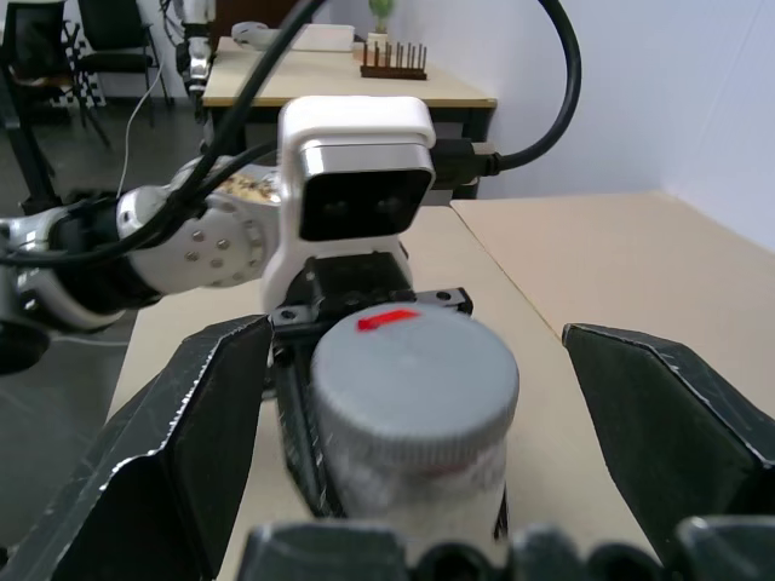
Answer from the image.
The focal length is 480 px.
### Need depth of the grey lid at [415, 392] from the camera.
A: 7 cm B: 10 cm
B

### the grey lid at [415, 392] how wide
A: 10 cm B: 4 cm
B

